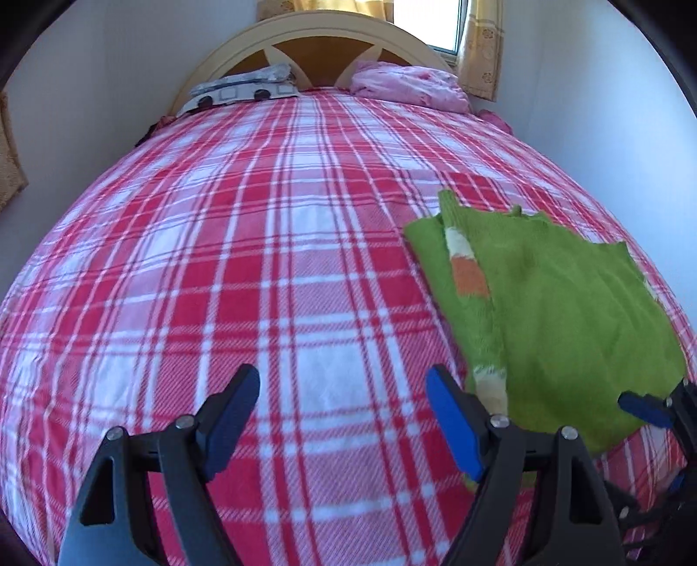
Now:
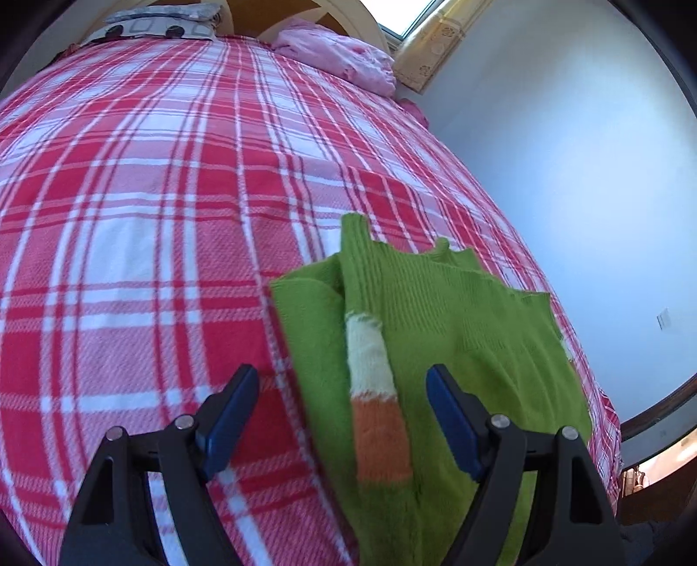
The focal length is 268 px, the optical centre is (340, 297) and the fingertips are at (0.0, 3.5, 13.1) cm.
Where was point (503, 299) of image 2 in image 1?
[572, 240]
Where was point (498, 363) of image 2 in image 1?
[568, 276]
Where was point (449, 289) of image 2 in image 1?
[520, 229]
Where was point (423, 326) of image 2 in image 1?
[497, 241]
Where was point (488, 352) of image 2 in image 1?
[556, 267]
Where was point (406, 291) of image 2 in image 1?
[485, 226]
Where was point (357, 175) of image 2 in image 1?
[448, 175]
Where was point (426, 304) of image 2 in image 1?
[500, 234]
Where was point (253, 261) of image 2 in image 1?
[391, 222]
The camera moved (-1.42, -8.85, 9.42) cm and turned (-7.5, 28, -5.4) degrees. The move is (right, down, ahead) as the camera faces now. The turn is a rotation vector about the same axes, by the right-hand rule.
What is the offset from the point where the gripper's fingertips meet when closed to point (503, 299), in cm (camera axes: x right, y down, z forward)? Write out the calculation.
In image 1: (572, 240)
Lens distortion: too large to triangulate
Depth ≈ 24.8 cm
Right of the camera ≈ 17.5 cm
Down from the camera ≈ 0.2 cm
Offset = (right, down, depth) − fingertips = (17.5, 0.2, 24.8) − (0.0, 3.5, 13.1) = (17.5, -3.3, 11.7) cm
Between the fingers? no
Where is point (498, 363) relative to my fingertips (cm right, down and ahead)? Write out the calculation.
In image 1: (568, 276)
Lens distortion: too large to triangulate
Depth ≈ 17.8 cm
Right of the camera ≈ 12.3 cm
Down from the camera ≈ 5.1 cm
Offset = (right, down, depth) − fingertips = (12.3, 5.1, 17.8) − (0.0, 3.5, 13.1) = (12.3, 1.6, 4.7) cm
Between the fingers? no
